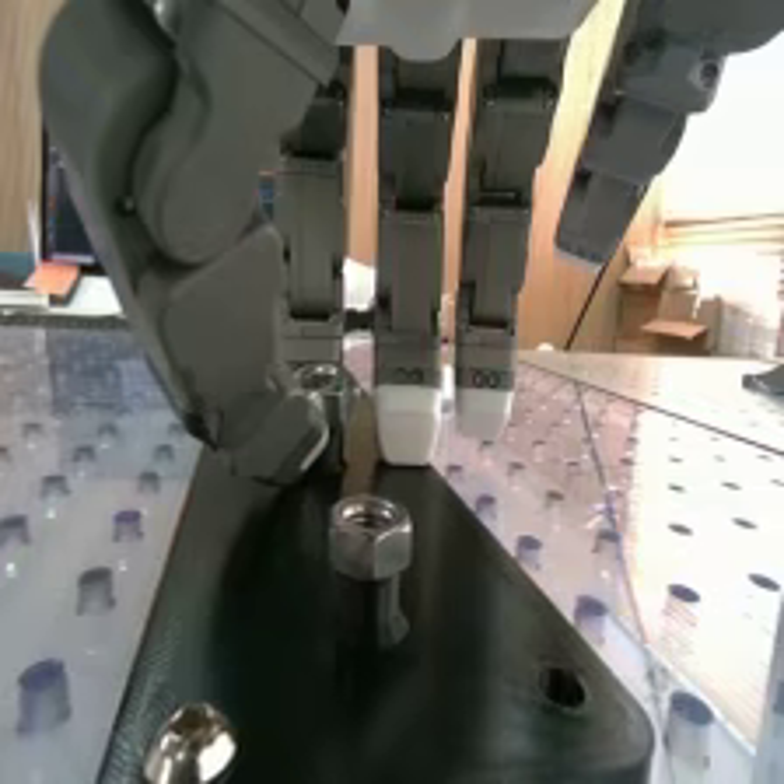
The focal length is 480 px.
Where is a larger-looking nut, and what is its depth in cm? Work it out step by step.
Pixel: (372, 537)
Edges: (330, 539), (411, 539)
Span in pixels = 411 - 330 = 81 px
Physical span ≈ 1.2 cm
Distance from the camera = focal length * physical span / span in pixels = 480 * 1.2 / 81 = 7.1 cm
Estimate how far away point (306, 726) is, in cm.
6.0
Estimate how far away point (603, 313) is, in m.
3.257
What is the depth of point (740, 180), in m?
2.931
